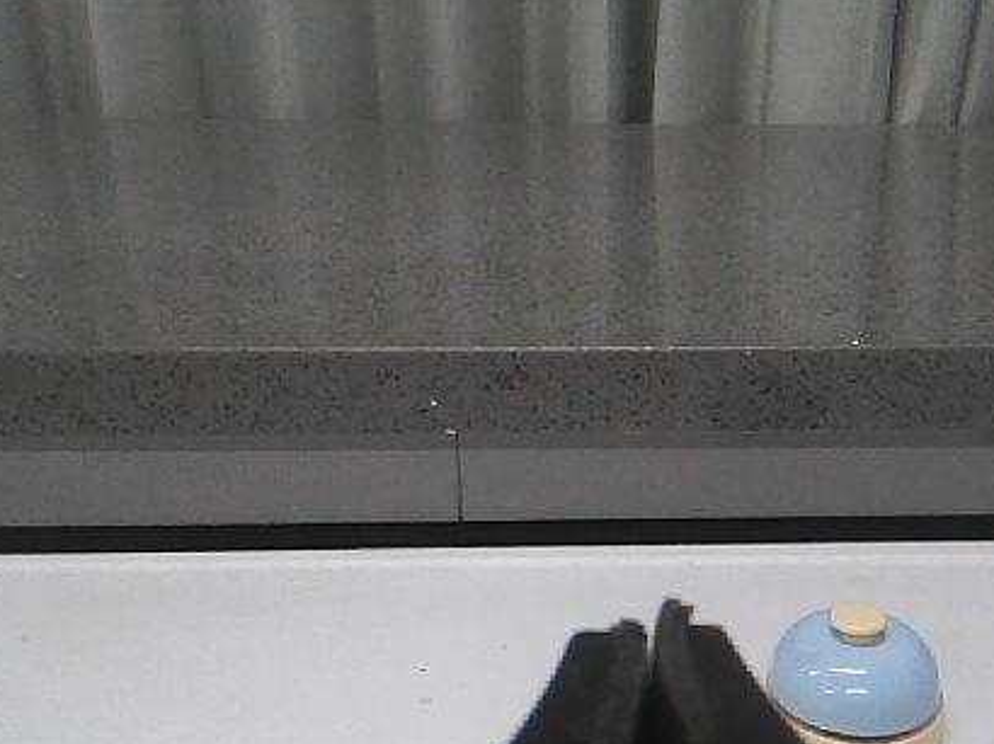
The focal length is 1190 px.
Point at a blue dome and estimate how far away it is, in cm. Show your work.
Position in the image: (840, 684)
Edge pixels: (773, 669), (937, 682)
Size in pixels = √((937 - 773)² + (682 - 669)²) = 165 px
Actual size ≈ 5.6 cm
Distance from the camera = focal length × actual size / size in pixels = 1190 × 5.6 / 165 = 40.4 cm
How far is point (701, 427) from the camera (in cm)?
52.2
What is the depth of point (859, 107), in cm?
108.8
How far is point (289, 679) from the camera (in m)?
0.448
